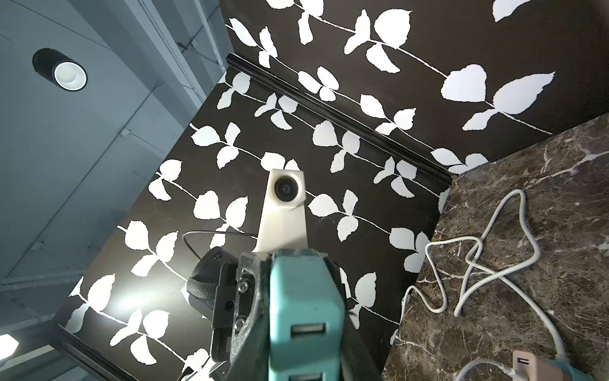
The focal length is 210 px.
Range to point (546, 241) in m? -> 0.364 meters
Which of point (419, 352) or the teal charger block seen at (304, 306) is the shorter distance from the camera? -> the teal charger block seen at (304, 306)
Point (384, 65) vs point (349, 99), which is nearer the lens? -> point (384, 65)
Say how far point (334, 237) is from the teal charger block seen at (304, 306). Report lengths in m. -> 0.668 meters
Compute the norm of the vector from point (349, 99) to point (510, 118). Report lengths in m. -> 0.416 meters
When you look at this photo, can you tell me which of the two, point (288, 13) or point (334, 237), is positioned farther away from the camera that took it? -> point (334, 237)
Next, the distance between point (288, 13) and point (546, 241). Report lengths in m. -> 0.719 meters
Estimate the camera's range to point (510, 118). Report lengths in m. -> 0.497 meters
